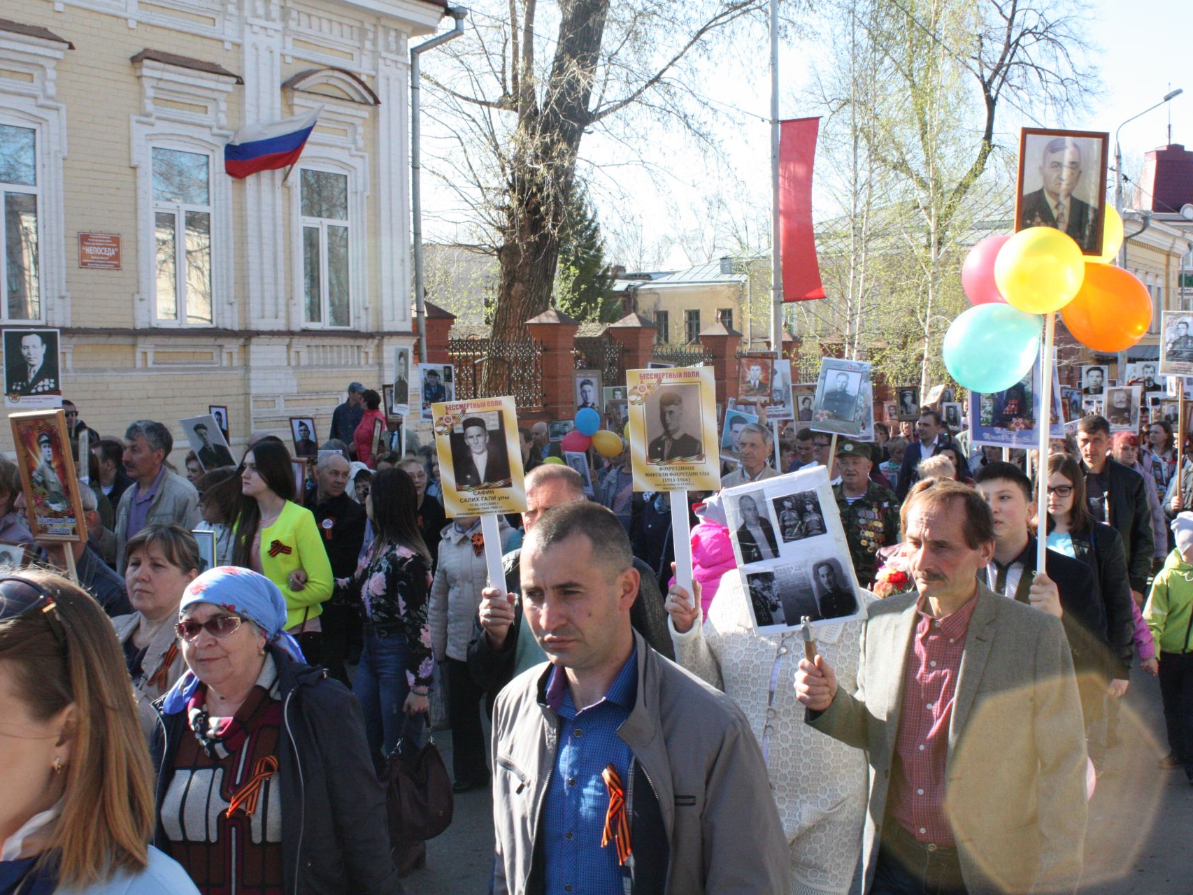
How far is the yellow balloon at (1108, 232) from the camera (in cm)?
603.1
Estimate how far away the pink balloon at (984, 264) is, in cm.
615.2
